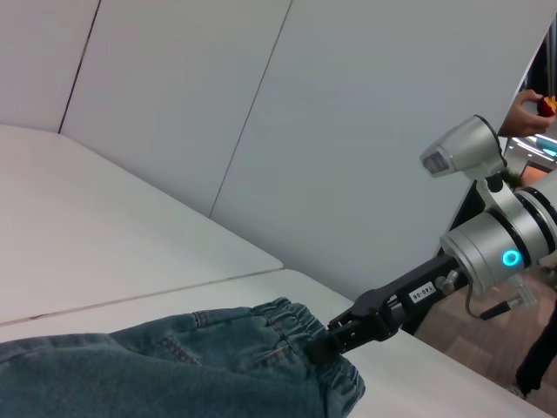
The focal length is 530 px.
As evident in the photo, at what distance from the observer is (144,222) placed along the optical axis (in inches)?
30.56

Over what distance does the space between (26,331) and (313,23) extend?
2.081ft

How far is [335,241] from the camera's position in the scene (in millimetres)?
848

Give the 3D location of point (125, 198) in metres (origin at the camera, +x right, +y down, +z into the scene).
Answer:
(-0.234, -0.020, 0.849)

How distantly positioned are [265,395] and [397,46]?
57.4 centimetres

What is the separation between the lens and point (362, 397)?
52.8 centimetres

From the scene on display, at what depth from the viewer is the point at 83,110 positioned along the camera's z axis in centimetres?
103.8

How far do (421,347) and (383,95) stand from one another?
37.3 cm

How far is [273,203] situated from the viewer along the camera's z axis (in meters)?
0.889

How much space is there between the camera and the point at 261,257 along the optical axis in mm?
837

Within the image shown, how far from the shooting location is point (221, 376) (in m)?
0.412

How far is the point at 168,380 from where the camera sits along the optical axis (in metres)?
0.388

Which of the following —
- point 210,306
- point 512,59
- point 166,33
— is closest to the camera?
point 210,306

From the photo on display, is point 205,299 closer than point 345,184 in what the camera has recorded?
Yes

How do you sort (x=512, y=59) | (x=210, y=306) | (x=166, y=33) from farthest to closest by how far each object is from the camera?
(x=166, y=33), (x=512, y=59), (x=210, y=306)

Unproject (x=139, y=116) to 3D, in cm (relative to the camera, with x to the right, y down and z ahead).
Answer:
(-24.6, -17.7, 99.0)

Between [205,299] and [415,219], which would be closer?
[205,299]

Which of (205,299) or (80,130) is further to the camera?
(80,130)

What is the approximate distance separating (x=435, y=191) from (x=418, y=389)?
0.307 metres

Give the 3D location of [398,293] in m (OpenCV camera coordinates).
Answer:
(0.111, 0.072, 0.469)

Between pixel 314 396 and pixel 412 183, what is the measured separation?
437 mm

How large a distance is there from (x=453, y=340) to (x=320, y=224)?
2.177m

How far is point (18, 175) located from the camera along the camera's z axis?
2.473 ft
